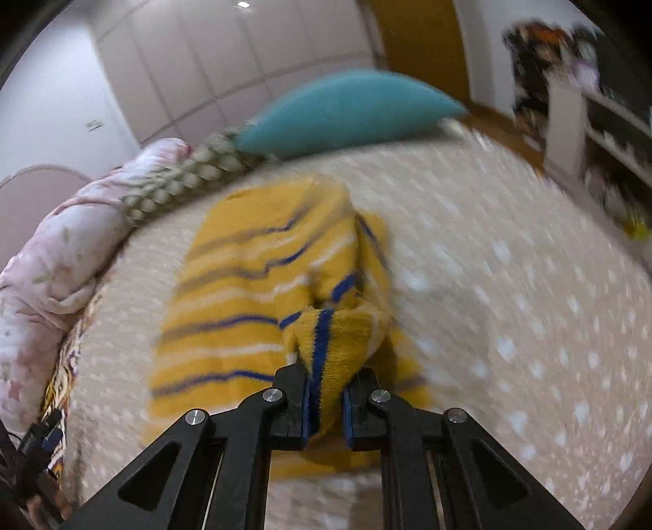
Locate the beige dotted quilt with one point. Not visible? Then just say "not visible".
(509,286)
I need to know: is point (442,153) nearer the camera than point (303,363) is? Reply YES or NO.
NO
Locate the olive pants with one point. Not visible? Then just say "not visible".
not visible
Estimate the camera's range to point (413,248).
235 mm
